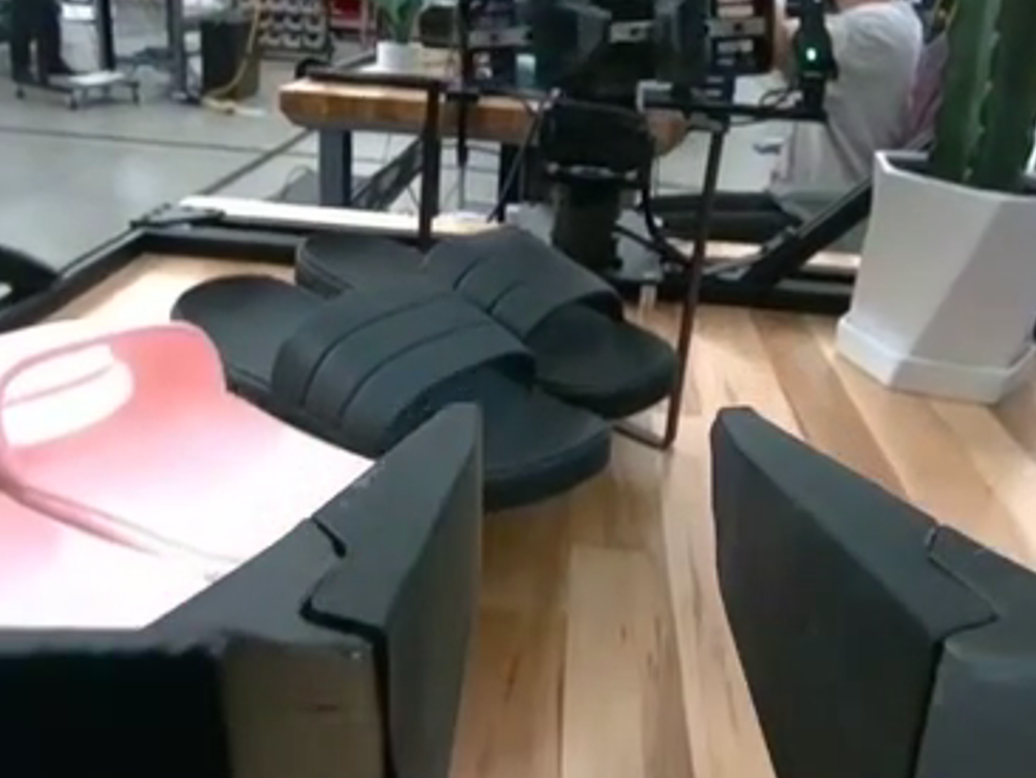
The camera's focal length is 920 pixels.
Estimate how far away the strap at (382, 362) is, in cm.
39.6
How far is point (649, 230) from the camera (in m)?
0.775
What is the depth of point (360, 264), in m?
0.541
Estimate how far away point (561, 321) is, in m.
0.453
